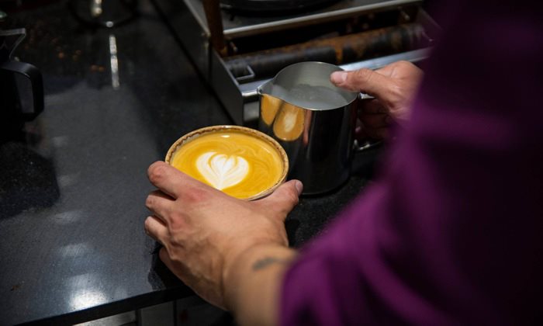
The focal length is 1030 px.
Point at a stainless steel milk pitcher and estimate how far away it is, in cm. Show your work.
Position in the image: (311, 124)
Endpoints: (291, 65), (333, 189)
Size in the image = √((333 − 291)² + (189 − 65)²) = 131 px
Real size ≈ 11.5 cm
Distance from the camera = focal length × real size / size in the image = 1030 × 11.5 / 131 = 90.4 cm
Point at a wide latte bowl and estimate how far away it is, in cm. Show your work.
Position in the image: (231, 161)
Endpoints: (169, 148), (287, 171)
Size in the image = √((287 − 169)² + (171 − 148)²) = 120 px
Real size ≈ 10.3 cm
Distance from the camera = focal length × real size / size in the image = 1030 × 10.3 / 120 = 88.4 cm
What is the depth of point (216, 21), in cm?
97.1
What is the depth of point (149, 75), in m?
1.07
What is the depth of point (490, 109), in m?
0.59
